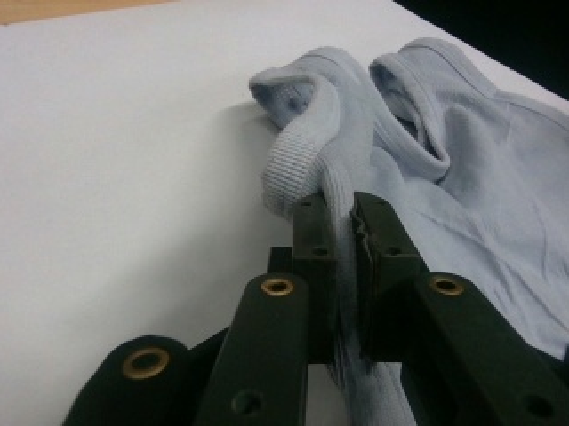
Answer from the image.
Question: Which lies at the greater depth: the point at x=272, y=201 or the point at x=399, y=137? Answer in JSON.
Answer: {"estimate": "point at x=399, y=137"}

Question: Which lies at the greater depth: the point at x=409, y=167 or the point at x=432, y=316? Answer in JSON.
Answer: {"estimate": "point at x=409, y=167"}

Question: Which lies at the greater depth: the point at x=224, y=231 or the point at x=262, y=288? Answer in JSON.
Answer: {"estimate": "point at x=224, y=231"}

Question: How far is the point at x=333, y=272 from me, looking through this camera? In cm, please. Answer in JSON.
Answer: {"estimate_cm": 8}

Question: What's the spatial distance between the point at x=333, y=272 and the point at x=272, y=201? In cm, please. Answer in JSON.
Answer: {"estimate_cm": 5}

